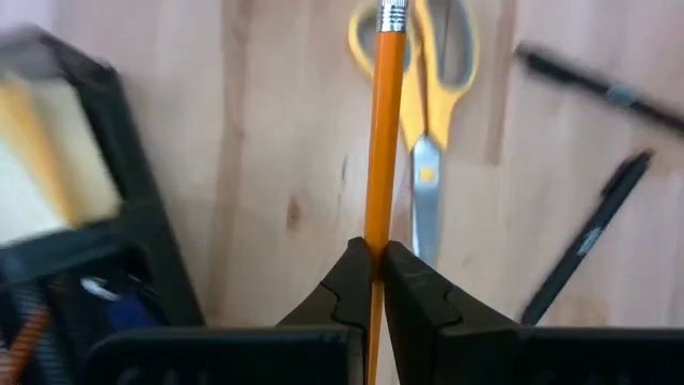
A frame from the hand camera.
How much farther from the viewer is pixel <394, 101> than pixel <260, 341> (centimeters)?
5.3 cm
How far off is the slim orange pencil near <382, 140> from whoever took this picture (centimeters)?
9.0 cm
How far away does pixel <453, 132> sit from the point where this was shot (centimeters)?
21.4 cm
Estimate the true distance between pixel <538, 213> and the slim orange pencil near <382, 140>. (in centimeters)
17.6 cm
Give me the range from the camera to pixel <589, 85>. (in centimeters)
22.0 cm
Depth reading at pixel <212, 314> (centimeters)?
20.4 cm
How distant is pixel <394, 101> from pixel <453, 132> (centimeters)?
13.9 cm
